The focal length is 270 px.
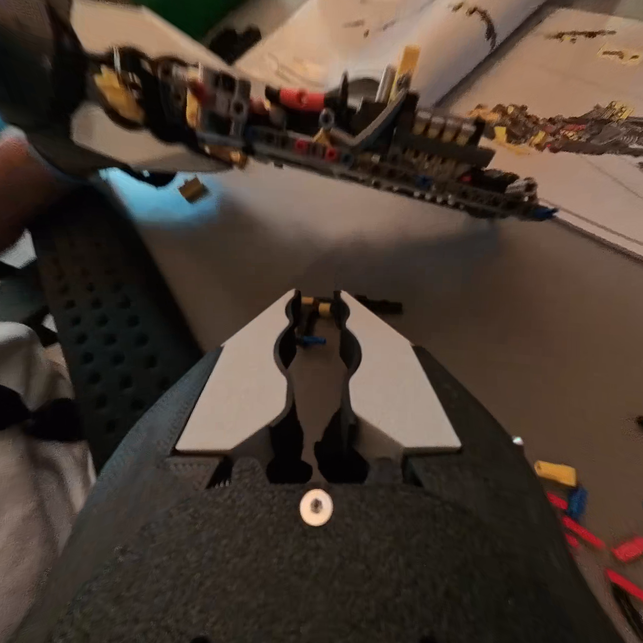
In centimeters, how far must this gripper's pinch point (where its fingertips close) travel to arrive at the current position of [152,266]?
19.6

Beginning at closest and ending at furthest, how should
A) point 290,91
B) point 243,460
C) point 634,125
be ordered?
point 243,460 → point 290,91 → point 634,125

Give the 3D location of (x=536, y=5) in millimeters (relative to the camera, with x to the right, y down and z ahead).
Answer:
(184, -270, 230)

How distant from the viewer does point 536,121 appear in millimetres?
210

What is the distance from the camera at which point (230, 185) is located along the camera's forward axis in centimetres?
27.5

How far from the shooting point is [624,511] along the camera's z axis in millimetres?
131

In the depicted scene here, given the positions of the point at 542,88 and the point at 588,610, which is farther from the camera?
the point at 542,88

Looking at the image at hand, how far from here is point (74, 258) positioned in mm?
261

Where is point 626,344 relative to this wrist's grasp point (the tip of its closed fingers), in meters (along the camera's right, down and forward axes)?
(0.173, 0.028, 0.001)

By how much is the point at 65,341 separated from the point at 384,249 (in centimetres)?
27.6

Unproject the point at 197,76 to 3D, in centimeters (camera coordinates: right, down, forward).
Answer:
(-5.9, -11.6, 12.8)

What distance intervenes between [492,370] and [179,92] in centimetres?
23.4

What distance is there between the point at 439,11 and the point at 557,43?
107 mm

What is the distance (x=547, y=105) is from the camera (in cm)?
21.2

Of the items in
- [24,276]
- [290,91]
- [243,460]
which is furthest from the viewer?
[24,276]

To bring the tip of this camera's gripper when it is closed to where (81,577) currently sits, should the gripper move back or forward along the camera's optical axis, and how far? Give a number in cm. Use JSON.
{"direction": "back", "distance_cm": 10.8}

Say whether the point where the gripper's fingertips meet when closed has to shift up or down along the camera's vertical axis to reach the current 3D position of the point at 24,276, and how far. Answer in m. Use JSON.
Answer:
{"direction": "up", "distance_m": 0.041}

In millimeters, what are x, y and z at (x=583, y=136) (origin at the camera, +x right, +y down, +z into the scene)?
(192, -136, 198)

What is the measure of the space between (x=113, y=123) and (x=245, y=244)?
0.111 meters

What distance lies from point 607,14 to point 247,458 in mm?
427

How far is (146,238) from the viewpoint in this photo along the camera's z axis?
0.915 feet

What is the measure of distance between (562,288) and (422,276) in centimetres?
8.4

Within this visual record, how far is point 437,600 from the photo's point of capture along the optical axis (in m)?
0.039

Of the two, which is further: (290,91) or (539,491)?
(290,91)

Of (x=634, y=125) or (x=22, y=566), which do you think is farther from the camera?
(x=634, y=125)

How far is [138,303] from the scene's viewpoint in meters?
0.224

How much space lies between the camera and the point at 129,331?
215 mm
